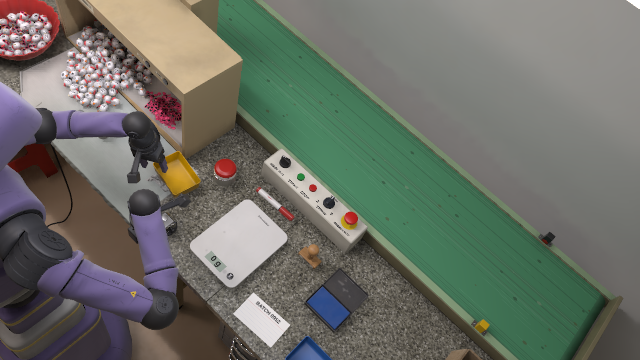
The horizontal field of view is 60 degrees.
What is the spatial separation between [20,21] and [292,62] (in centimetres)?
83.0

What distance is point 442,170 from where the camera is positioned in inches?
67.28

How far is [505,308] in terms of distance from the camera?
1511 millimetres

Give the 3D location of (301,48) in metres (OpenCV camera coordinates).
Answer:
(-0.062, -0.439, 1.850)

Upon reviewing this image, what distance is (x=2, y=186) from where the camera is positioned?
3.277 feet

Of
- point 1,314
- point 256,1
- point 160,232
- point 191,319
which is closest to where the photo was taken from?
point 160,232

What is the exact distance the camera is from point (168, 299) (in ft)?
3.58

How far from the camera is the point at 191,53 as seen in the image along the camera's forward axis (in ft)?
4.63

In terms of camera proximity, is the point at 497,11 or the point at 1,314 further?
the point at 497,11

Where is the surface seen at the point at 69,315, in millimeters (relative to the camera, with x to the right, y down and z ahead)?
(-659, 356, 1457)

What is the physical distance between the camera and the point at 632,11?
123.1 cm

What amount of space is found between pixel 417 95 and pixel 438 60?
0.17 m

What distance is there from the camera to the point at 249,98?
66.89 inches

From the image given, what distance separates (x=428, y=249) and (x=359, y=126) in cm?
44.1

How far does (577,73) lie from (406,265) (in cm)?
66.2

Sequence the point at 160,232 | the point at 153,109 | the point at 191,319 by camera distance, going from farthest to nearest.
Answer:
the point at 191,319, the point at 153,109, the point at 160,232

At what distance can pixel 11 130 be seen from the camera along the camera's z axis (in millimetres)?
905

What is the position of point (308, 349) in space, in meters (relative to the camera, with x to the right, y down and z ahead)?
(-0.029, 0.425, 1.389)

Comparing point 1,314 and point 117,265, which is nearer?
point 1,314

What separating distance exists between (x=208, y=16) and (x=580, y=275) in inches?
51.34

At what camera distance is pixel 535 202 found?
1.75 meters

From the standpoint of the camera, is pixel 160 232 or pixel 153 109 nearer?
pixel 160 232

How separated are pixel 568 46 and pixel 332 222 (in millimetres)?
747
